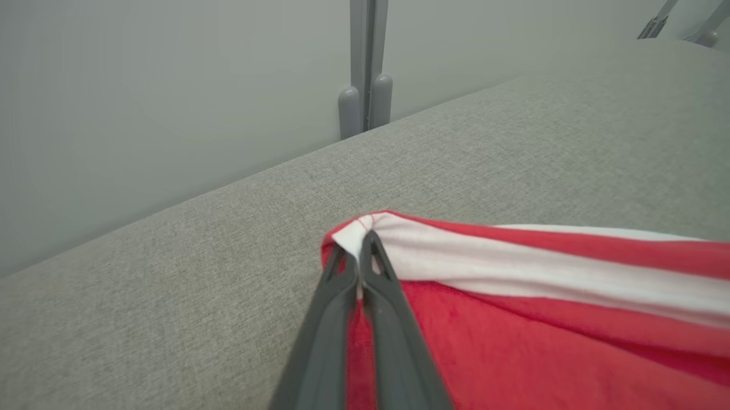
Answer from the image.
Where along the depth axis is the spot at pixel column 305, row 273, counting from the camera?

0.14 m

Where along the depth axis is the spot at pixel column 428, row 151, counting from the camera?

0.20 m

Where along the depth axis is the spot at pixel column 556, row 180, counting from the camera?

0.18 m

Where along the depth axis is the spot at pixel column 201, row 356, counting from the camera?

0.11 m

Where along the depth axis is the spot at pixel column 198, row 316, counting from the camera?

0.12 m

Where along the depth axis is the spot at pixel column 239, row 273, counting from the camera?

0.14 m

